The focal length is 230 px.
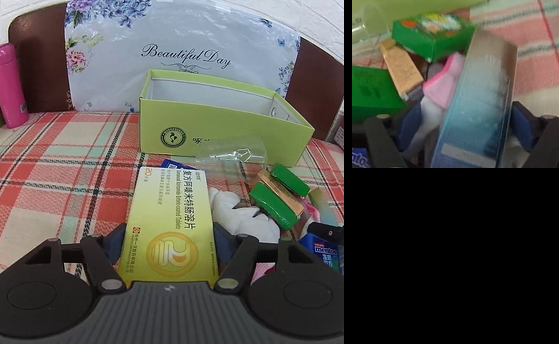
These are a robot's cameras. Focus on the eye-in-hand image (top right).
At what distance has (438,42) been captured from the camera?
18.6 centimetres

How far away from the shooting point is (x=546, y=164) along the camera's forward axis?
0.064 meters

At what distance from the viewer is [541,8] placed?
8.70 inches

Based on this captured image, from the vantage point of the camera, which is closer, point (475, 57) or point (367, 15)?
point (475, 57)

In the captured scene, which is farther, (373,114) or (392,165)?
(373,114)

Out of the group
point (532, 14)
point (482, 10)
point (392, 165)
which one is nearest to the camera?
point (392, 165)

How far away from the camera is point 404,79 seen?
0.623 feet

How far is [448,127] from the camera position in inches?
4.44

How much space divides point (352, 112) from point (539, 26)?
0.595ft

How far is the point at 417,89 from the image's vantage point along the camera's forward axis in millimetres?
179

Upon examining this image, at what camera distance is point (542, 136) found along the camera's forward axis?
3.15 inches

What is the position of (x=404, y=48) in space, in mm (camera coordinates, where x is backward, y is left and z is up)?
(-213, 48, 32)

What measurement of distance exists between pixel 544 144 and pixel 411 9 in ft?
0.748

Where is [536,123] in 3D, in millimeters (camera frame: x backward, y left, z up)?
(-94, -34, -18)

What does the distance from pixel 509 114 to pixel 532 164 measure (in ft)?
0.190

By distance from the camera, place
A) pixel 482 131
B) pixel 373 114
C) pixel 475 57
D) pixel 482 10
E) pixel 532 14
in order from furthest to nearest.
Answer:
pixel 482 10 > pixel 532 14 > pixel 373 114 > pixel 475 57 > pixel 482 131

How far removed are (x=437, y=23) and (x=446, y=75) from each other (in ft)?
0.291

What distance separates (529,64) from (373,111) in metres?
0.132

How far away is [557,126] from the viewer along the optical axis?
85 mm

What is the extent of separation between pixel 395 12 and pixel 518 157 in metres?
0.214

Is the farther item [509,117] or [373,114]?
[373,114]

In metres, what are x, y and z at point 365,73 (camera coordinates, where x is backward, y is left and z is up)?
(-0.199, 0.080, 0.007)

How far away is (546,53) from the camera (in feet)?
0.623
